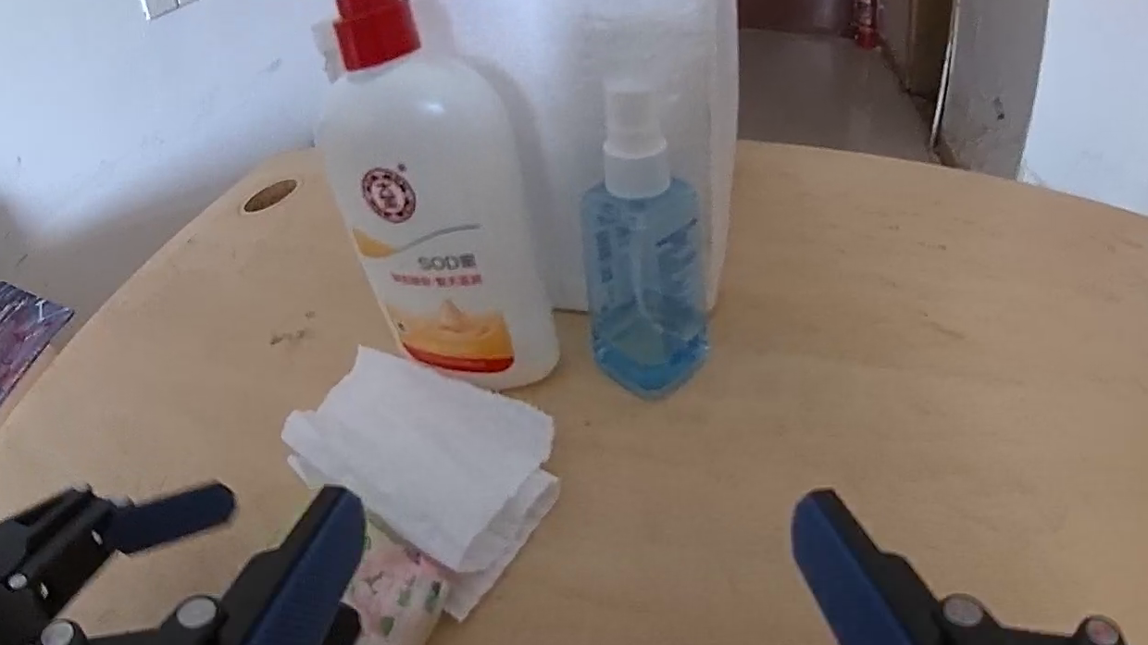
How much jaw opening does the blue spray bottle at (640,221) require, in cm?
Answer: About 4.4 centimeters.
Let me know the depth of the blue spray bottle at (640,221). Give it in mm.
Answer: About 188 millimeters.
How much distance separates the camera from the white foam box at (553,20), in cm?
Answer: About 17.8 centimeters.
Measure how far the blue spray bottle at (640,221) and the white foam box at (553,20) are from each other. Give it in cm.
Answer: About 7.9 centimeters.
